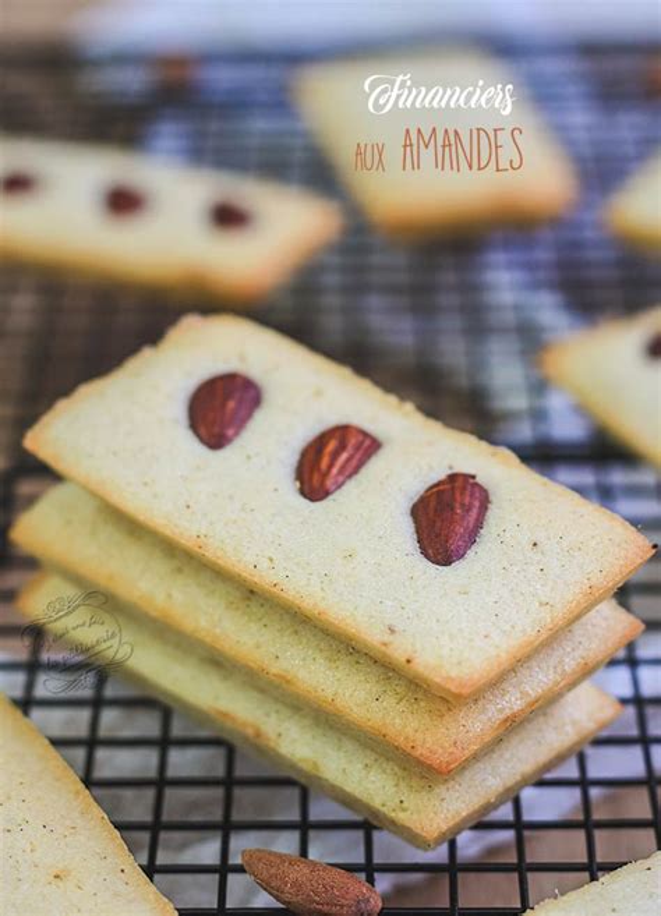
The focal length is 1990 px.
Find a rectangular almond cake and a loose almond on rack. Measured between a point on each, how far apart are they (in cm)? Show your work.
Rectangular almond cake: pixel (339, 501), depth ≈ 29.5 cm
Loose almond on rack: pixel (310, 886), depth ≈ 28.0 cm
Difference across the image ≈ 5.4 cm
Depth difference = 29.5 - 28.0 = 1.5 cm
Total distance = √(difference across the image² + depth difference²) = √(5.4² + 1.5²) = 5.6 cm
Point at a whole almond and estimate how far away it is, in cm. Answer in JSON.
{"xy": [449, 517], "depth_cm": 28.9}
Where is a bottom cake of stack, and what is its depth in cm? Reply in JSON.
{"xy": [307, 728], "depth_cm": 29.7}
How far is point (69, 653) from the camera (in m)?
0.321
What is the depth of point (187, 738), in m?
0.316
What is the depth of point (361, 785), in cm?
29.0
